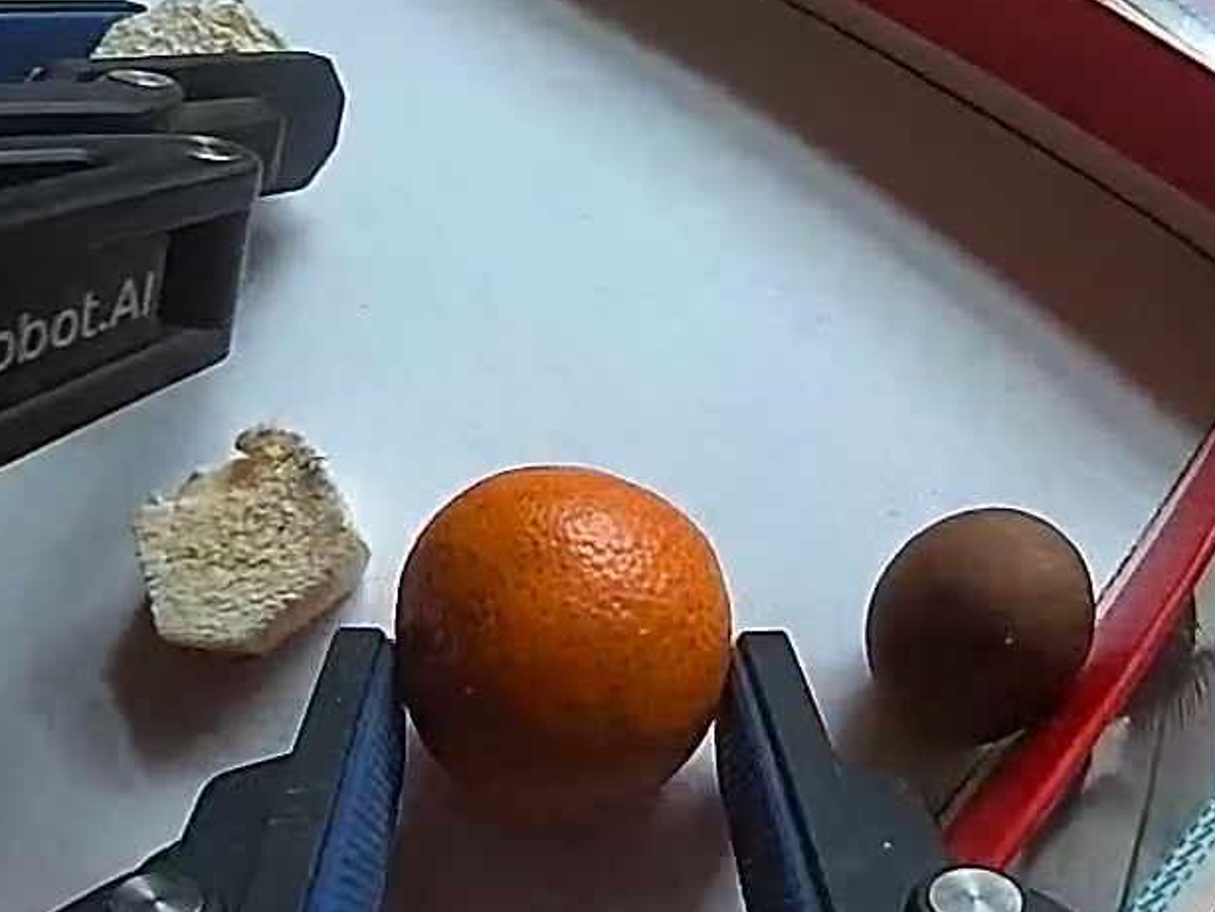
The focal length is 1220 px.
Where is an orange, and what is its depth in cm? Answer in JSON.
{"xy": [557, 596], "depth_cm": 10.7}
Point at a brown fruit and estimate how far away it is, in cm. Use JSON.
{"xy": [976, 632], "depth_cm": 11.2}
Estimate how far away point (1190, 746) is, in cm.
12.6
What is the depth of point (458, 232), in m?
0.170
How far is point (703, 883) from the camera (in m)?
0.122
